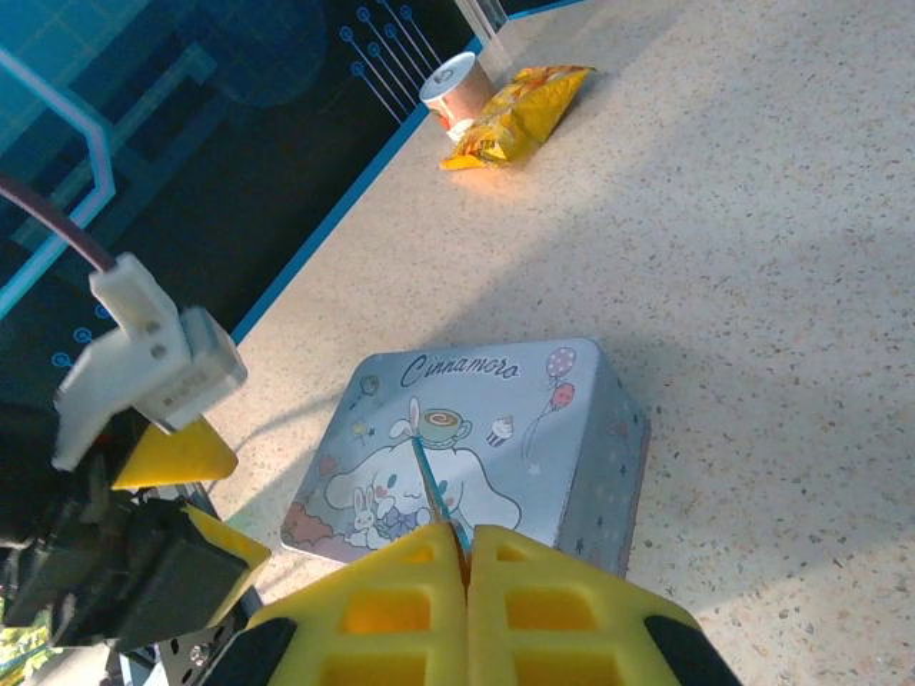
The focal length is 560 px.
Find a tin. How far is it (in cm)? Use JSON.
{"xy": [471, 429], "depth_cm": 27.9}
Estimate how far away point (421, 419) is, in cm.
30.4
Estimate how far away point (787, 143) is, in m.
0.365
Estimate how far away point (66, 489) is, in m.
0.218
